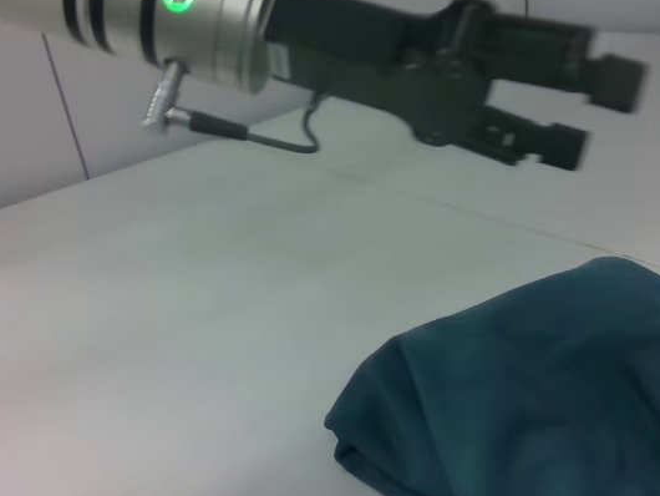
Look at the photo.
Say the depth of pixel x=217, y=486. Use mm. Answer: Estimated at 395mm.
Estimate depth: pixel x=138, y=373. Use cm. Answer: Maybe 50.9cm.
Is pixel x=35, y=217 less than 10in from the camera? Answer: no
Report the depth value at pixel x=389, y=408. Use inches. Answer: Approximately 15.8in.
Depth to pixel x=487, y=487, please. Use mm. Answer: About 362mm.
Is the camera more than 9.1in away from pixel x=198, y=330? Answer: yes
